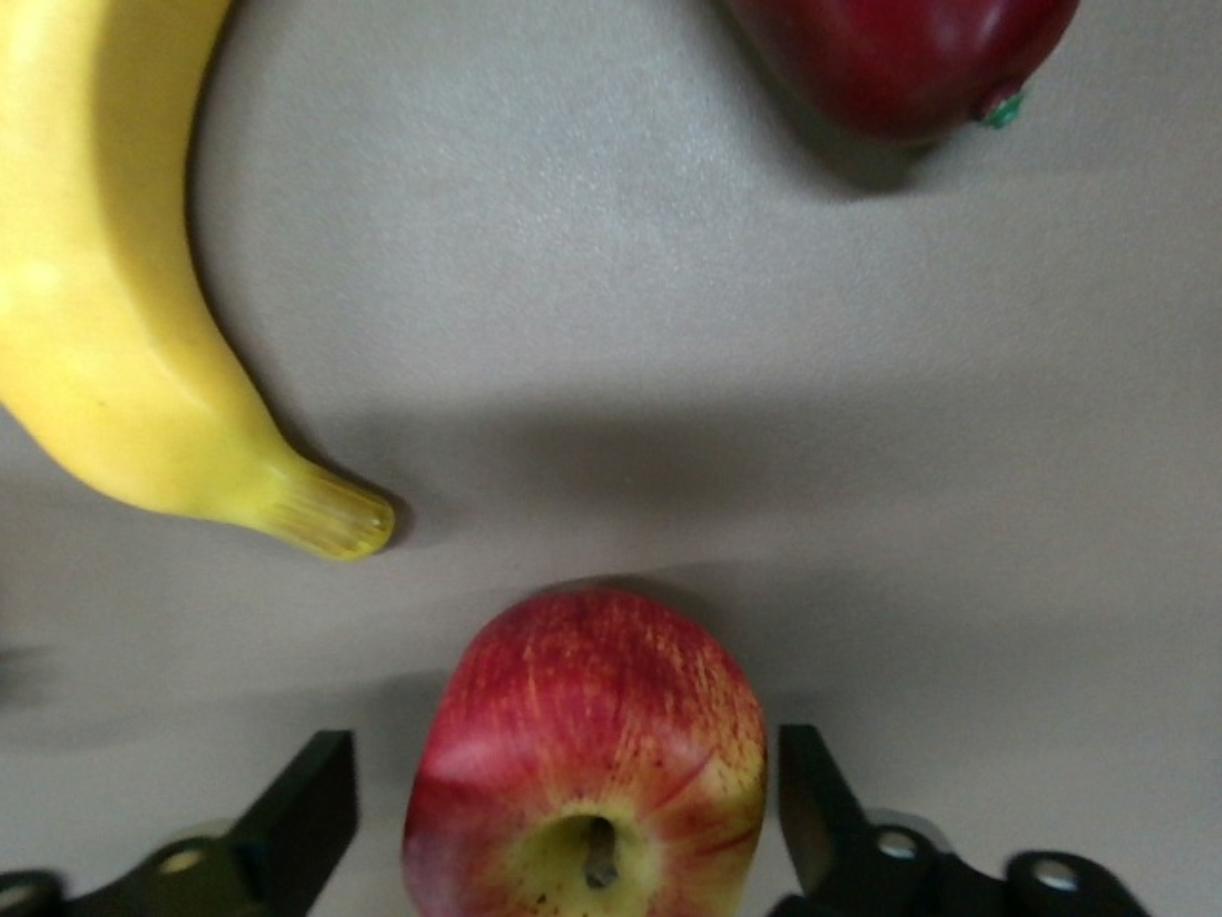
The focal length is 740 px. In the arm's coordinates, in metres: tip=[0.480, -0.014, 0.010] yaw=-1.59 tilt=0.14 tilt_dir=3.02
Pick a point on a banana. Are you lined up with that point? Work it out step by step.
Banana: pixel (132, 327)
Spot straight below the gripper: (570, 746)
Gap right in the picture ~ -0.076 m
Gap up in the picture ~ 0.094 m
Picture right, in the arm's axes = (cos(yaw), sin(yaw)) = (cos(-1.59), sin(-1.59)) = (-0.019, -1.000)
Picture up, in the arm's axes = (-sin(yaw), cos(yaw)) = (1.000, -0.019)
Move = gap right * picture right + gap up * picture up = -0.076 * (-0.019, -1.000) + 0.094 * (1.000, -0.019) = (0.095, 0.074) m
Target = tip + move = (0.480, -0.014) + (0.095, 0.074) = (0.575, 0.060) m
Distance to move = sqrt(0.095**2 + 0.074**2) = 0.120 m
Lined up (within 0.02 m)? 0.120 >= 0.02, so no
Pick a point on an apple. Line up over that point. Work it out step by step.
Apple: pixel (589, 755)
Spot straight below the gripper: (570, 746)
Gap right in the picture ~ 0.008 m
Gap up in the picture ~ 0.025 m
Picture right, in the arm's axes = (cos(yaw), sin(yaw)) = (cos(-1.59), sin(-1.59)) = (-0.019, -1.000)
Picture up, in the arm's axes = (-sin(yaw), cos(yaw)) = (1.000, -0.019)
Move = gap right * picture right + gap up * picture up = 0.008 * (-0.019, -1.000) + 0.025 * (1.000, -0.019) = (0.025, -0.008) m
Target = tip + move = (0.480, -0.014) + (0.025, -0.008) = (0.505, -0.022) m
Distance to move = sqrt(0.025**2 + (-0.008)**2) = 0.026 m
Lined up to begin with (within 0.02 m)? 0.026 >= 0.02, so no
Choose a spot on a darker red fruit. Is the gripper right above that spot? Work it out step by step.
Darker red fruit: pixel (898, 60)
Spot straight below the gripper: (570, 746)
Gap right in the picture ~ 0.056 m
Gap up in the picture ~ 0.132 m
Picture right, in the arm's axes = (cos(yaw), sin(yaw)) = (cos(-1.59), sin(-1.59)) = (-0.019, -1.000)
Picture up, in the arm's axes = (-sin(yaw), cos(yaw)) = (1.000, -0.019)
Move = gap right * picture right + gap up * picture up = 0.056 * (-0.019, -1.000) + 0.132 * (1.000, -0.019) = (0.131, -0.059) m
Target = tip + move = (0.480, -0.014) + (0.131, -0.059) = (0.611, -0.073) m
Distance to move = sqrt(0.131**2 + (-0.059)**2) = 0.144 m
Lined up (within 0.02 m)? 0.144 >= 0.02, so no
